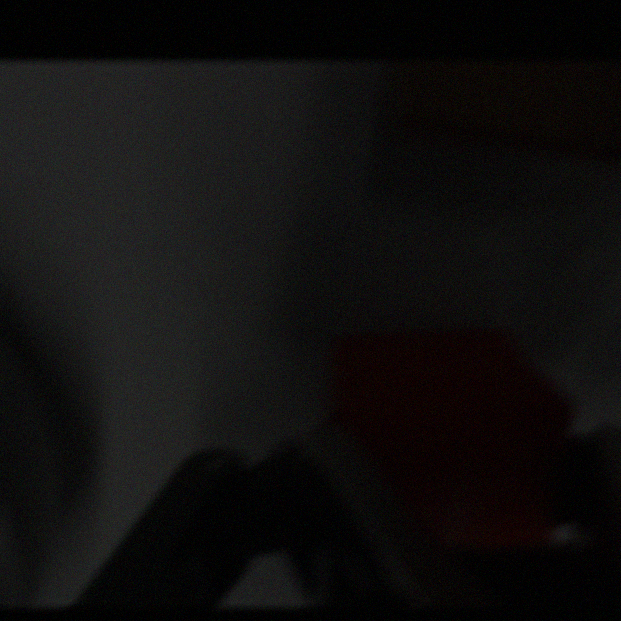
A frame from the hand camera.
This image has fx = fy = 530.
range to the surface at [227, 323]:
17.5 centimetres.
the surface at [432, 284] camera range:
16.7 centimetres.
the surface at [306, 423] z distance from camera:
18.1 centimetres.
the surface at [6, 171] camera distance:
16.8 centimetres.
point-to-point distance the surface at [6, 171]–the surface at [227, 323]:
8.2 centimetres.
